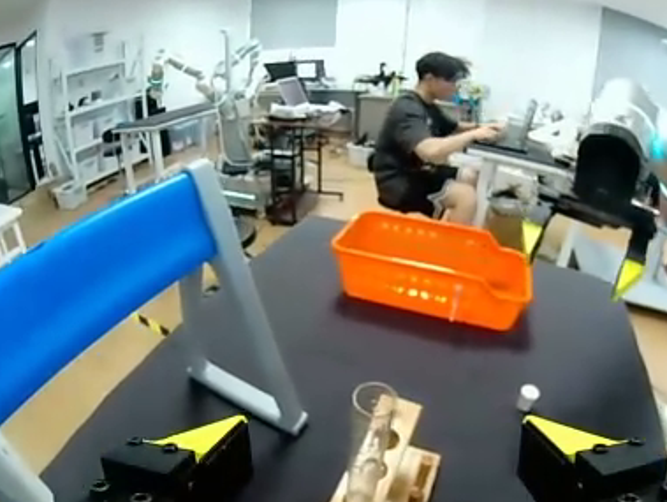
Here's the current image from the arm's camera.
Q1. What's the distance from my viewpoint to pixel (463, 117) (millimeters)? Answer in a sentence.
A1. Looking through the camera, pixel (463, 117) is about 3430 mm away.

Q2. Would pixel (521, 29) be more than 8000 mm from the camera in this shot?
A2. no

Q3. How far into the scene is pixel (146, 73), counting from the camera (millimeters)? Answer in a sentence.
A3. The camera sees pixel (146, 73) at a depth of 4157 mm.

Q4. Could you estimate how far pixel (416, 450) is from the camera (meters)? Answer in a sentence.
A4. Pixel (416, 450) is at a depth of 0.33 m.

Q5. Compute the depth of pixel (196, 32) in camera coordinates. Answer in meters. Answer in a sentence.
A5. Pixel (196, 32) sits 4.66 m from the camera.

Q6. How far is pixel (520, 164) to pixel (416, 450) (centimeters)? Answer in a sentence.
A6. Measured point to point, pixel (520, 164) and pixel (416, 450) are 152 cm apart.

